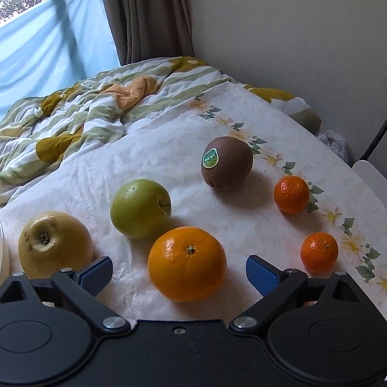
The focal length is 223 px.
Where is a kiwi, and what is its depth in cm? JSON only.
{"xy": [227, 163], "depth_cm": 20.1}
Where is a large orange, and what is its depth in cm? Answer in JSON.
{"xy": [186, 263], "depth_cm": 14.0}
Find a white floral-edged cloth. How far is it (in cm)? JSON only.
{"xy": [149, 143], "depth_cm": 28.2}
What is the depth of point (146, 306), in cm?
16.5
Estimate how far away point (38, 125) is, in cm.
76.1
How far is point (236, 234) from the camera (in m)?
0.196
